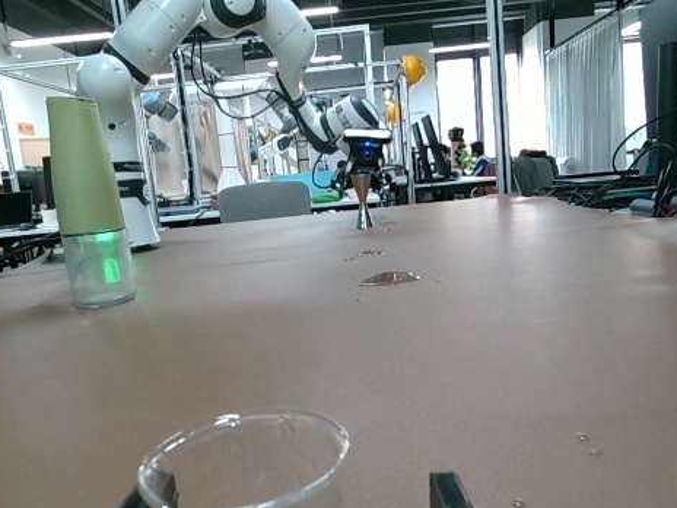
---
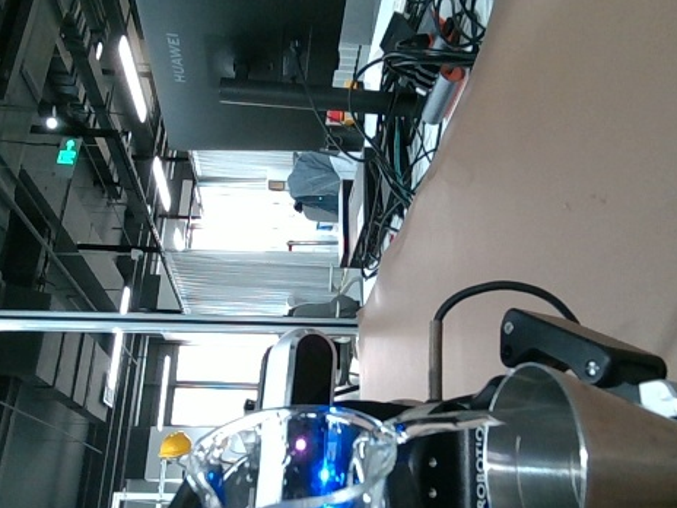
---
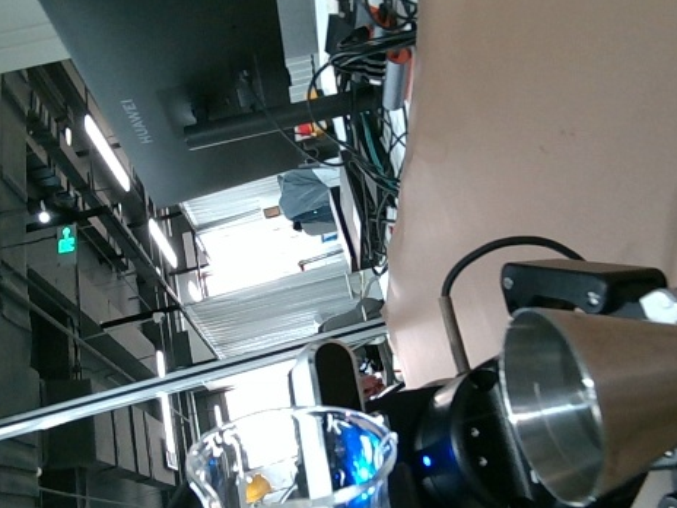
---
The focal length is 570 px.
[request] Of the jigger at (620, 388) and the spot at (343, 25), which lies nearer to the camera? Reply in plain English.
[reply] Of the jigger at (620, 388) and the spot at (343, 25), the one in front from the camera's view is the jigger at (620, 388).
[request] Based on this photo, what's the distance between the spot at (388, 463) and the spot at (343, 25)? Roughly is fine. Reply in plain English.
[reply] The distance separating the spot at (388, 463) and the spot at (343, 25) is roughly 87 cm.
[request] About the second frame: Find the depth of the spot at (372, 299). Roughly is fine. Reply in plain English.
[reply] The spot at (372, 299) appears at a camera distance of 125 cm.
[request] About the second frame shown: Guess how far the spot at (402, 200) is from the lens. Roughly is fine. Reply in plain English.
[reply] As far as I can tell, the spot at (402, 200) is 98 cm from the camera.
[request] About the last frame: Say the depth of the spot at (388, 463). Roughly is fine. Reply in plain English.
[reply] The spot at (388, 463) has a depth from the camera of 13 cm.
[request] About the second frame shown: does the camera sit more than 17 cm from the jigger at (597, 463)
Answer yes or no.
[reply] No
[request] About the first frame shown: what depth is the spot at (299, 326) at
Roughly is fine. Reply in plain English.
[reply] The estimated depth of the spot at (299, 326) from the camera is 48 cm.
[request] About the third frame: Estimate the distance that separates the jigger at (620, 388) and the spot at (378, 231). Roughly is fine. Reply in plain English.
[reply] Going straight from the jigger at (620, 388) to the spot at (378, 231) covers 104 cm.
